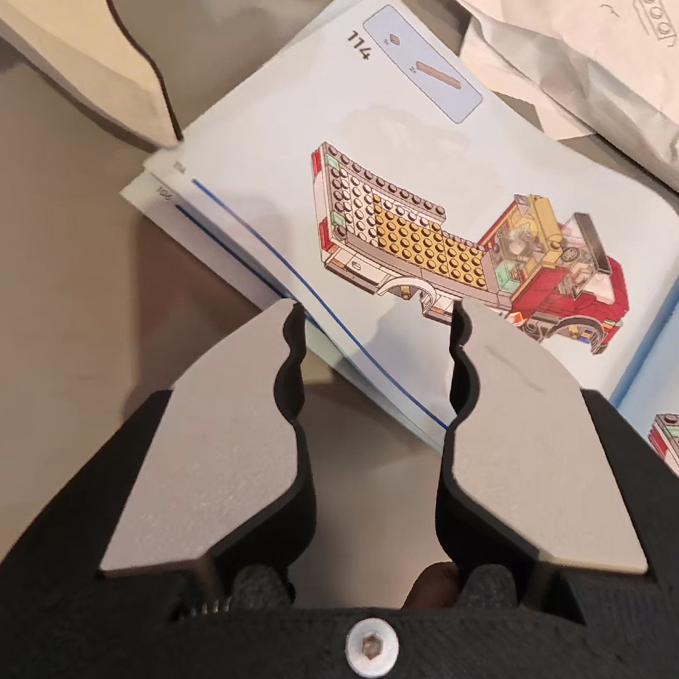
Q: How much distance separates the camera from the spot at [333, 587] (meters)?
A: 0.153m
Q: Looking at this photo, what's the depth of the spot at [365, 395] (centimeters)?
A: 16.3cm
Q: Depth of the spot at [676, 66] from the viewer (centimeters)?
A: 15.3cm
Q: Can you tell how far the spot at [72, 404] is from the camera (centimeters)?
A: 15.1cm
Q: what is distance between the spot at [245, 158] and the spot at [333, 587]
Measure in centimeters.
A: 15.2cm
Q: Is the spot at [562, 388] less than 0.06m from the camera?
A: no
